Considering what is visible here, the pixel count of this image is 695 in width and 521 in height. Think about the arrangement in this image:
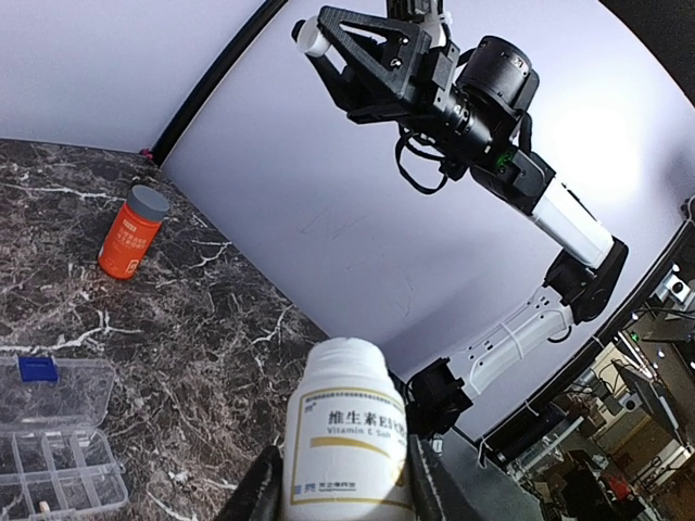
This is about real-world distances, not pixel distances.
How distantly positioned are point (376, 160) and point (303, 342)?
1.219 ft

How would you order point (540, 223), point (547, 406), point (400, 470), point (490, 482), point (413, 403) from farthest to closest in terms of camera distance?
point (547, 406), point (490, 482), point (413, 403), point (540, 223), point (400, 470)

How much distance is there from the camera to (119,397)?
28.5 cm

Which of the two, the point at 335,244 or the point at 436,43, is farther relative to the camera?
the point at 335,244

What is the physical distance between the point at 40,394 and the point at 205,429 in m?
0.166

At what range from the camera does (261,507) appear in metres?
0.065

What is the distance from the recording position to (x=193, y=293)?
1.645ft

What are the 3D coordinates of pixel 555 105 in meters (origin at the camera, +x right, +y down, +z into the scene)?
(0.431, -0.310, 0.609)

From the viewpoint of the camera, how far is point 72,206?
0.424 metres

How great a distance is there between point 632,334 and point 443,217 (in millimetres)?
506

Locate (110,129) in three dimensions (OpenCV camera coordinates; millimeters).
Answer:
(-462, -268, 625)

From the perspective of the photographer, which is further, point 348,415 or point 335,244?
point 335,244

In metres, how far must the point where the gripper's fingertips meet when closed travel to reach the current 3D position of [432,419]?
0.445

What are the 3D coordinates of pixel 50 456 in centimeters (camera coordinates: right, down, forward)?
(-21.3, 14.4, 19.1)

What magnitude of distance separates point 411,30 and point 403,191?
48.0 centimetres

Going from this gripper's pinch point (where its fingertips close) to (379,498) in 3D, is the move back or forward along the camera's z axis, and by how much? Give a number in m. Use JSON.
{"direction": "back", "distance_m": 0.023}

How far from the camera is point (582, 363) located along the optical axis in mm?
648

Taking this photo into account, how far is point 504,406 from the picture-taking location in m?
0.716

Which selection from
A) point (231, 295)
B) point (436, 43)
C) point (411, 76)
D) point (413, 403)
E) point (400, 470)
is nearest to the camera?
point (400, 470)

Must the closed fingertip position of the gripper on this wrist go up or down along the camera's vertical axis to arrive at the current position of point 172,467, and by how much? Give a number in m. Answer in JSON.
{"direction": "down", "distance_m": 0.125}

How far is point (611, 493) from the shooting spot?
7.391ft

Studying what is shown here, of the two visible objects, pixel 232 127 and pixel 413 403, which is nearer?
pixel 413 403

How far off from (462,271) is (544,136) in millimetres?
320

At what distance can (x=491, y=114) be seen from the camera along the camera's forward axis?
0.314 m

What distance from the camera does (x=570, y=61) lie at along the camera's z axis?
0.583 meters

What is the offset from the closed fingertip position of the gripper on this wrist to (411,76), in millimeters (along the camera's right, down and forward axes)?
(49, -186, 147)

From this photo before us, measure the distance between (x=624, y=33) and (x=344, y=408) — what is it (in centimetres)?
93.3
